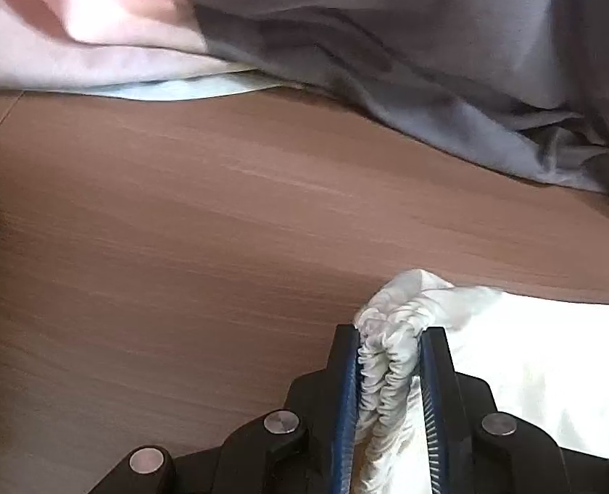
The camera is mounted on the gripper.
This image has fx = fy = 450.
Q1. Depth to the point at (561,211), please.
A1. Somewhere near 39.5 cm.

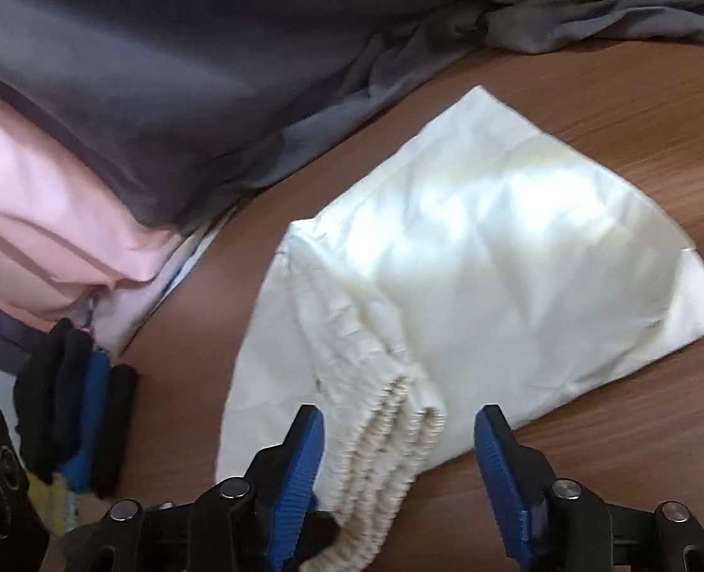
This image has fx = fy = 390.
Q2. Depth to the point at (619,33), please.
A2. Somewhere near 19.0 cm.

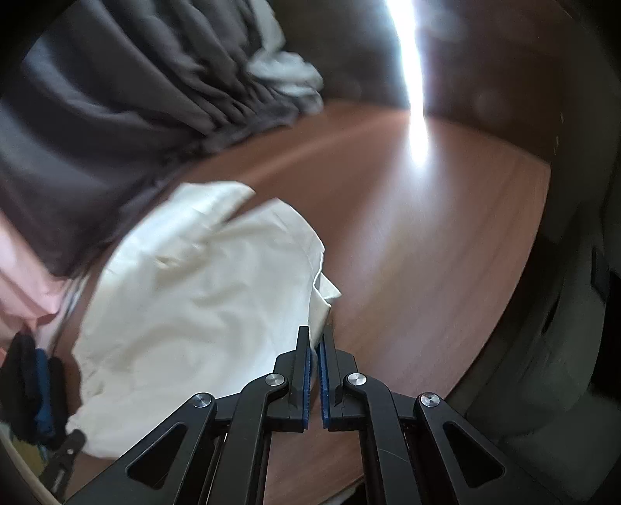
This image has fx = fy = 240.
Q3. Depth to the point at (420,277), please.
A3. Somewhere near 16.7 cm.

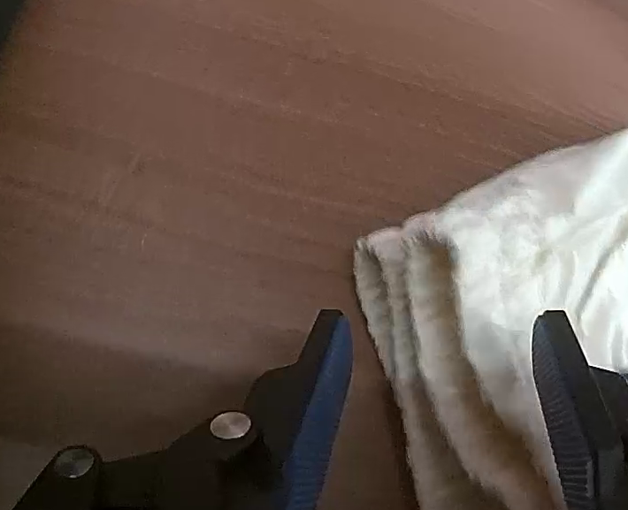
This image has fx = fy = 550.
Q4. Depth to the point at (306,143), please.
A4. Somewhere near 16.7 cm.

